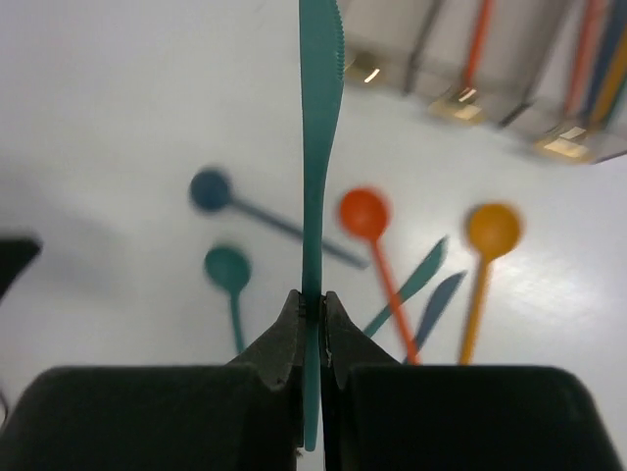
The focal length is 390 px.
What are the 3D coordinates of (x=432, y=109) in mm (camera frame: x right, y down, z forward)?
(91, -102, 305)

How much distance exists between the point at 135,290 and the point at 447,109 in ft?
1.029

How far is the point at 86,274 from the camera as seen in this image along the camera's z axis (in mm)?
365

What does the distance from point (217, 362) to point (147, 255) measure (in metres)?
0.118

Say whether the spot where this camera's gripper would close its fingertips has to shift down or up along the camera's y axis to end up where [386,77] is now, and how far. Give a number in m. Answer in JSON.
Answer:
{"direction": "up", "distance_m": 0.146}

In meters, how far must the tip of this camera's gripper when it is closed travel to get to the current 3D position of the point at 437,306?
0.198

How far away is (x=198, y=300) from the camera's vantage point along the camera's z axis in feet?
1.143

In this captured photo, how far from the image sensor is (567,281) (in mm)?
301

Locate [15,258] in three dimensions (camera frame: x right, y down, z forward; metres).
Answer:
(-0.171, 0.012, 0.215)

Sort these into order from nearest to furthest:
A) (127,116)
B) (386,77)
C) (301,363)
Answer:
1. (301,363)
2. (386,77)
3. (127,116)

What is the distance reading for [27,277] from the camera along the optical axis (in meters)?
0.375

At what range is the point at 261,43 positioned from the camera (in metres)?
0.340

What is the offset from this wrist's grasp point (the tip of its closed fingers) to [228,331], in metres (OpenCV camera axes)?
(-0.078, 0.060, 0.195)

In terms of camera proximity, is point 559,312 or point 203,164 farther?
point 203,164

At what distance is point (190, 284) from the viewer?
0.350 metres

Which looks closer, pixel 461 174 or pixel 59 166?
pixel 461 174

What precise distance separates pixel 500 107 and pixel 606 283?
16.1 cm

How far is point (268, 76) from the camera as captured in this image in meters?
0.339

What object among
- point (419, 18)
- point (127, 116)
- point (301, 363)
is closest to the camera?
point (301, 363)

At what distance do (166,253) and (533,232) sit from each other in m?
0.316

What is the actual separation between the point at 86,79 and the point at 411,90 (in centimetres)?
30.5

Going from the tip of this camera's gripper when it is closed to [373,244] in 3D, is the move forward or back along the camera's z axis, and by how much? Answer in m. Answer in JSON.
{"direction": "forward", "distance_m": 0.173}

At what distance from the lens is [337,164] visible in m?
0.330

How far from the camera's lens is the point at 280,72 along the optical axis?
1.107 ft

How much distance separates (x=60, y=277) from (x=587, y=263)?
46.7cm

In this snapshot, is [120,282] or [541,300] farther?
[120,282]

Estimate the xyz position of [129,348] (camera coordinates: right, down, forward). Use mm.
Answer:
(-177, 104, 359)
